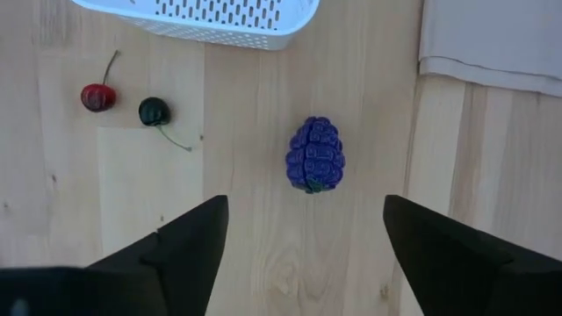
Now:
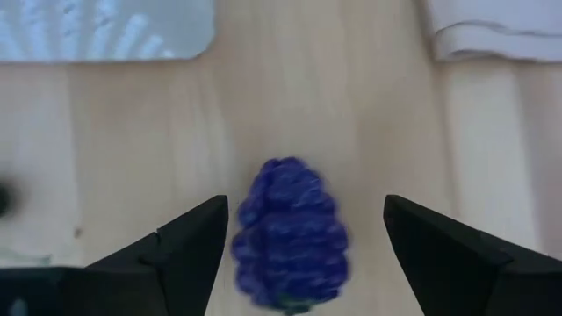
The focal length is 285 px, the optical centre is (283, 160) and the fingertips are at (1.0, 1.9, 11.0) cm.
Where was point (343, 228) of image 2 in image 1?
[344, 157]
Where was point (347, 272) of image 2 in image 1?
[341, 178]
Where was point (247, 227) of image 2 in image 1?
[295, 149]
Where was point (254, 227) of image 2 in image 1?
[300, 150]
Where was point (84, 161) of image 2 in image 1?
[209, 99]
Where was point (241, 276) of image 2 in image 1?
[290, 171]
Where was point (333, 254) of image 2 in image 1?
[336, 168]
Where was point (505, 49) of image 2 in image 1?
[459, 75]
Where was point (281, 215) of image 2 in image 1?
[315, 146]
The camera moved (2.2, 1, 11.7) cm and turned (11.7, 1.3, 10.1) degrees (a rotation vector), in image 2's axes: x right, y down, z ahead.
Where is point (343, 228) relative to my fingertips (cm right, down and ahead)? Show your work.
Match in image 1: (344, 157)
Lens distortion: small
Without the rotation = (344, 157) rotated by (-11.7, -1.3, -10.1) degrees = (342, 205)
Disparity in y = 205 − 228 = -23 px
Pixels from centre = 205 − 160 = 45 px
Depth = (focal length × move down − pixels from centre × move ahead) ÷ disparity = (285 × 1 − 45 × 11.7) ÷ (-23) = (285 − 526.5) ÷ (-23) = -241.5 ÷ (-23) = 10.5 cm
Right of the camera = (x − centre x) × depth ÷ focal length = (343 − 283) × 10.5 ÷ 285 = 2.2 cm
Down from the camera = (y − centre y) × depth ÷ focal length = (228 − 160) × 10.5 ÷ 285 = 2.5 cm
From the fingertips = (right, down, depth) − fingertips = (2.2, 2.5, 10.5) − (1.0, 1.9, 11.0) = (1.2, 0.6, -0.5) cm
Between the fingers? yes
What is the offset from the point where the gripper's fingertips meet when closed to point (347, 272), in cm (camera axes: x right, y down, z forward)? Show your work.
Match in image 1: (341, 178)
Lens distortion: small
Without the rotation = (341, 178) rotated by (-11.7, -1.3, -10.1) degrees = (344, 227)
Disparity in y = 227 − 272 = -45 px
Pixels from centre = 227 − 160 = 67 px
Depth = (focal length × move down − pixels from centre × move ahead) ÷ disparity = (285 × 1 − 67 × 11.7) ÷ (-45) = (285 − 783.9) ÷ (-45) = -498.9 ÷ (-45) = 11.1 cm
Right of the camera = (x − centre x) × depth ÷ focal length = (347 − 283) × 11.1 ÷ 285 = 2.5 cm
Down from the camera = (y − centre y) × depth ÷ focal length = (272 − 160) × 11.1 ÷ 285 = 4.4 cm
From the fingertips = (right, down, depth) − fingertips = (2.5, 4.4, 11.1) − (1.0, 1.9, 11.0) = (1.5, 2.5, 0.1) cm
Between the fingers? no
